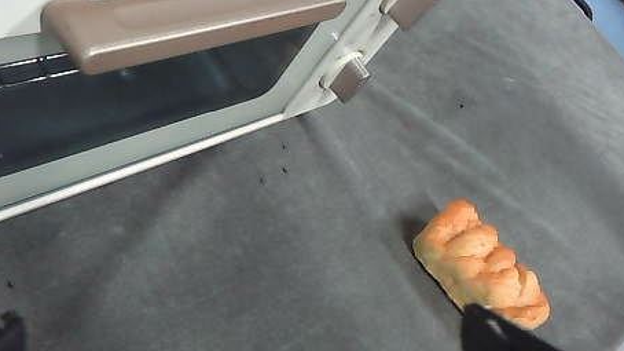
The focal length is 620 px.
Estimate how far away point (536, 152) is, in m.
0.629
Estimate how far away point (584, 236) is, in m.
0.586
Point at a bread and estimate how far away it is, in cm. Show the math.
Location: (459, 249)
Edges: (452, 301), (511, 249)
Size in the image = √((511 - 452)² + (301 - 249)²) = 79 px
Real size ≈ 5.8 cm
Depth = focal length · real size / size in the image = 620 · 5.8 / 79 = 45.5 cm
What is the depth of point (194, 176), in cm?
43.8
